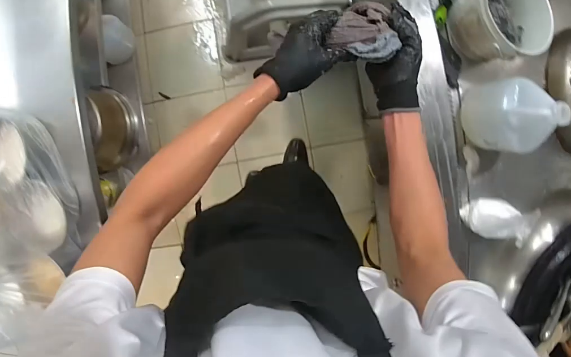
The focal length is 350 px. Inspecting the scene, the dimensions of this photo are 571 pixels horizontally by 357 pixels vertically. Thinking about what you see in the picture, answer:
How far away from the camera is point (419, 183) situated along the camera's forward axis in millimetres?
459

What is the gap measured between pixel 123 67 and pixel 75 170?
738 mm

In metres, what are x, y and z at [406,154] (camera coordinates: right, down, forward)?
(0.170, -0.031, 0.467)

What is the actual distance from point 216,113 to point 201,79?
4.058 ft

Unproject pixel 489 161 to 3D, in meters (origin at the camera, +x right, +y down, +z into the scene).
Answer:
(0.508, -0.031, 0.759)

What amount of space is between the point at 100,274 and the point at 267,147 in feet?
3.915

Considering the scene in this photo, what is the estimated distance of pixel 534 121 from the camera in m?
0.499

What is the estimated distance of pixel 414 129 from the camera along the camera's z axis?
0.467 meters

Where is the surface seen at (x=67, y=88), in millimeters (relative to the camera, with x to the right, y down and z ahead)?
(-377, -150, 500)

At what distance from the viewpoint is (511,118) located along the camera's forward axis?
1.800ft

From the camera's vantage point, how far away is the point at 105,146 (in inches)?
31.03

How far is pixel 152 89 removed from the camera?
1365 mm

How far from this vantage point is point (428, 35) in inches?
25.28

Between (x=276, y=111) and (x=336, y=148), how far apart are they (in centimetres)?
29.1

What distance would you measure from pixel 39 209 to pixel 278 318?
39.0 centimetres

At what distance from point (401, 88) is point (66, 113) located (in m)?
0.548

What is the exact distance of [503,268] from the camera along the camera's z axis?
793 mm

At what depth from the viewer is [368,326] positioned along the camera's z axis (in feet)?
0.951
